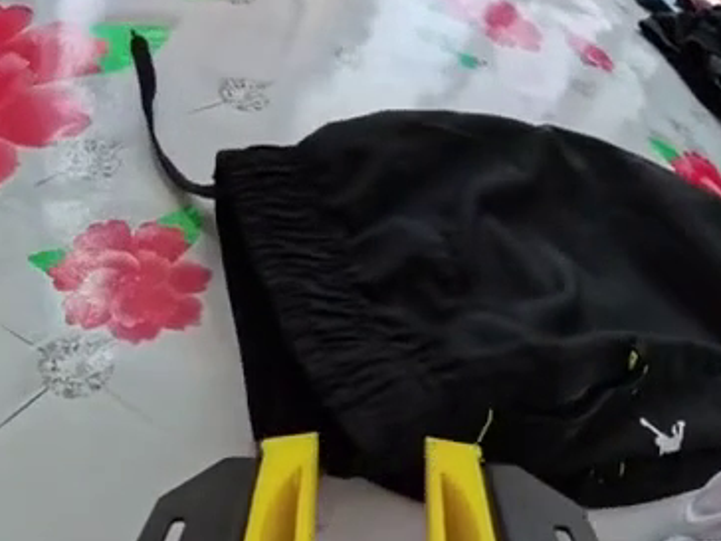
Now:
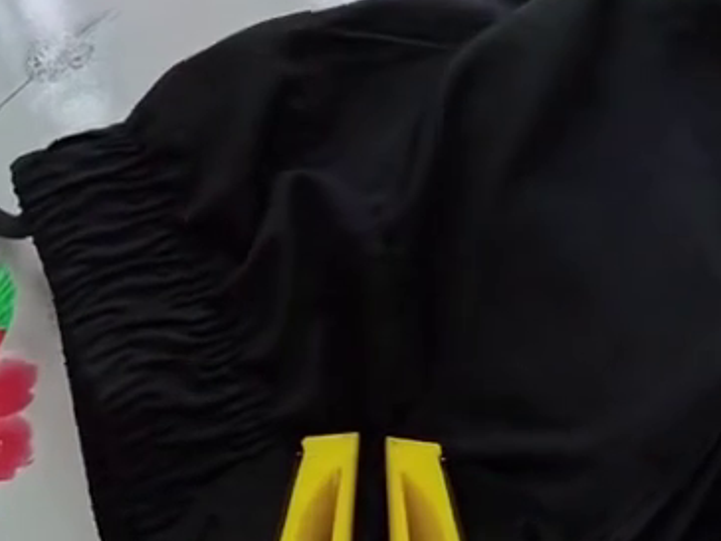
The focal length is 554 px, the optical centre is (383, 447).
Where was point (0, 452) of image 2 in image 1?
[175, 313]
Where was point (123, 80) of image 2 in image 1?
[285, 128]
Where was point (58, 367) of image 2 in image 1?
[222, 277]
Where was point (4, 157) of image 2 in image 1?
[200, 143]
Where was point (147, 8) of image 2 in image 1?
[301, 89]
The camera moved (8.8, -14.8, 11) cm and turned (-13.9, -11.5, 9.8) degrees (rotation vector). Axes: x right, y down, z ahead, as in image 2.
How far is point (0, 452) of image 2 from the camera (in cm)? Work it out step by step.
In image 1: (175, 313)
Lens distortion: too large to triangulate
Depth ~ 21.4 cm
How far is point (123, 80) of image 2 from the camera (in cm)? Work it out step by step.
In image 1: (285, 128)
Lens distortion: too large to triangulate
Depth ~ 25.0 cm
